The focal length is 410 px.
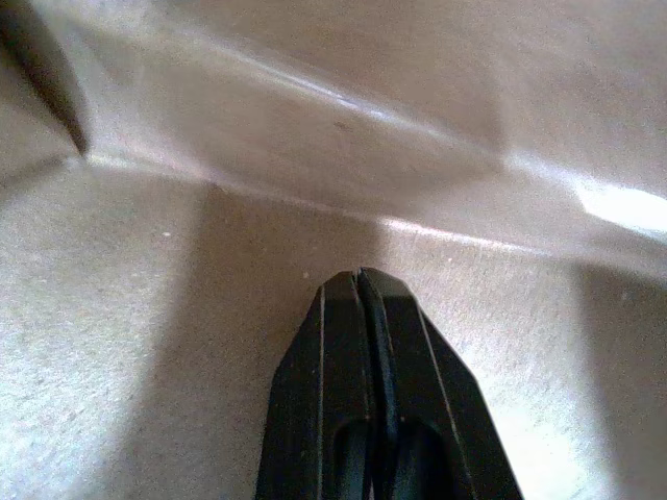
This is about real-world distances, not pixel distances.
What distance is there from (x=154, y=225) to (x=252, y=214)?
22 millimetres

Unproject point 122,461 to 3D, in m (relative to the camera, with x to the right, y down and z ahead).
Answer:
(-0.041, 0.042, 0.081)

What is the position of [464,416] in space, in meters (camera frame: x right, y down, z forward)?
(0.021, 0.026, 0.063)

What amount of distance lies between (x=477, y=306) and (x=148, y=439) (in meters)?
0.08

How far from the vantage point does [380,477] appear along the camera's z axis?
0.06 m

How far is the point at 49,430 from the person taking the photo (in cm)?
7.8

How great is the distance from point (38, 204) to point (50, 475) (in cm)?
5.7

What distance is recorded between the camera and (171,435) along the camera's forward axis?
8.7cm

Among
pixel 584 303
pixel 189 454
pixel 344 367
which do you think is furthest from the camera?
pixel 584 303

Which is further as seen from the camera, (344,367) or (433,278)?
(433,278)

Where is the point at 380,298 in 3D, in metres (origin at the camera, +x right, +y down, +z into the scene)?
(0.009, 0.008, 0.070)

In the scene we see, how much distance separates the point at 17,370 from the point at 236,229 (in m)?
0.05

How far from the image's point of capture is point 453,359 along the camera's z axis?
0.248 feet

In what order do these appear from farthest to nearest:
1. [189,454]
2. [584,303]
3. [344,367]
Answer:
[584,303], [189,454], [344,367]

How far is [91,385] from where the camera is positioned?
77 millimetres

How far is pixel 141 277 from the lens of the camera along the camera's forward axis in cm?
9.1

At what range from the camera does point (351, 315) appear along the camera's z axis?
0.222 ft

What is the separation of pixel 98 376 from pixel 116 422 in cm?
1.3

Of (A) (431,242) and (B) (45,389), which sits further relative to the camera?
(A) (431,242)

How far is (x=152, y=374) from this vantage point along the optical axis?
78 mm

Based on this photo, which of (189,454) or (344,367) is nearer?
(344,367)

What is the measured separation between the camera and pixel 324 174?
94 millimetres
